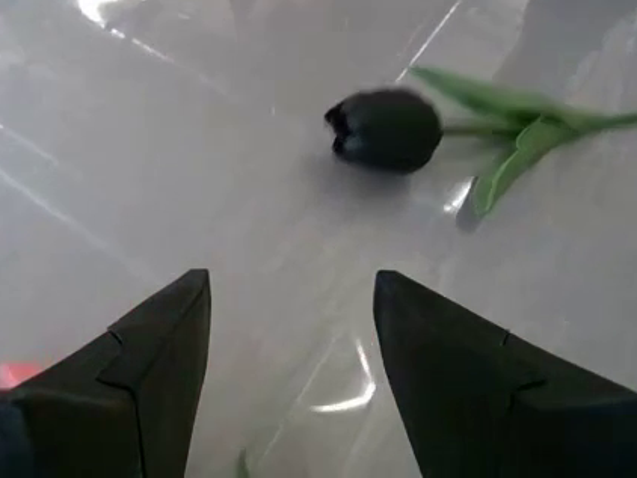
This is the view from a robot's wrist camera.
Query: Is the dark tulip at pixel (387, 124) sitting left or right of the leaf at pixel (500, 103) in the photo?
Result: left
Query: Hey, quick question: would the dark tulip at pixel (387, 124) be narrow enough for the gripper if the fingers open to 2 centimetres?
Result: no
